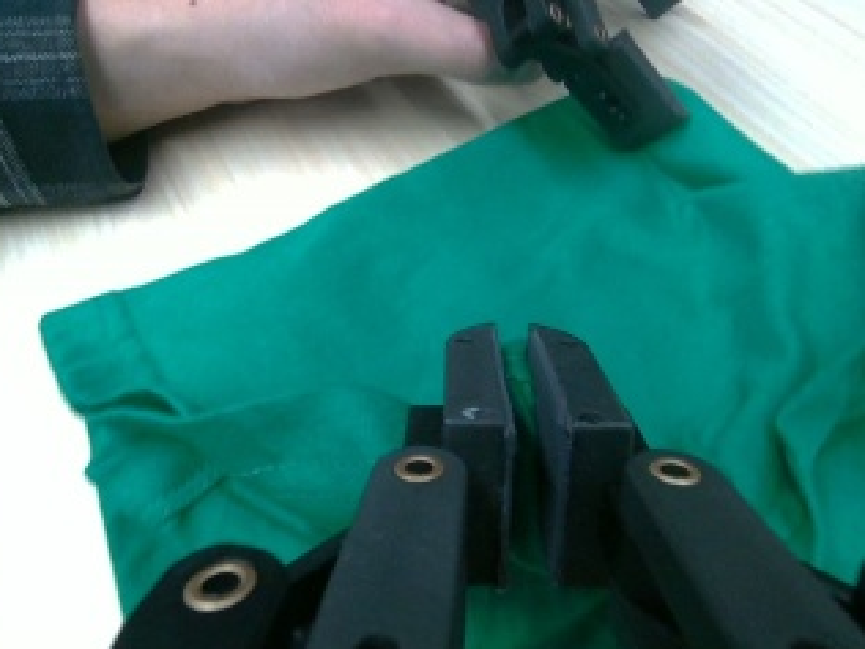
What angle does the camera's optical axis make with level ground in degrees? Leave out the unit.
56

